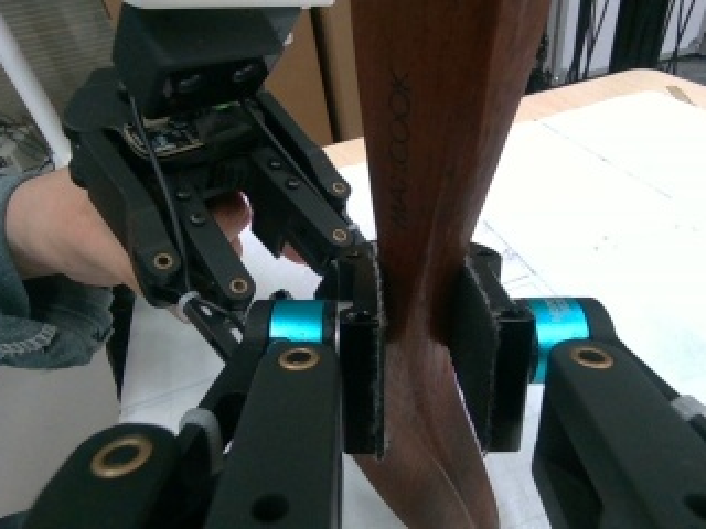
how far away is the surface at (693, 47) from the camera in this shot 212.4 centimeters
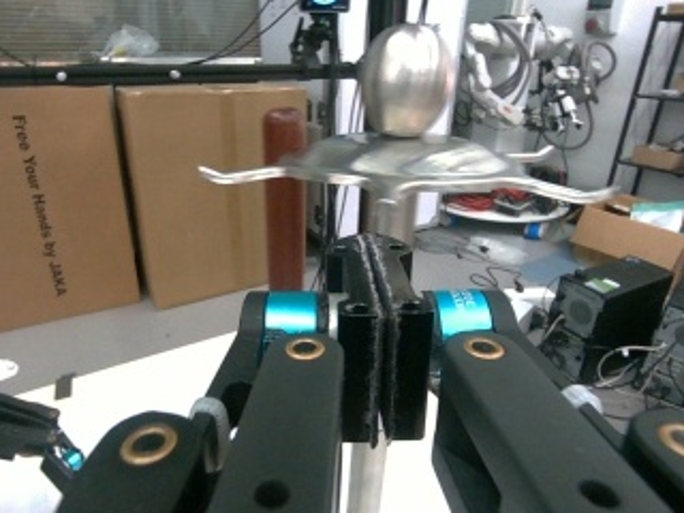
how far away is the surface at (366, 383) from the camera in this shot 8.3 centimeters
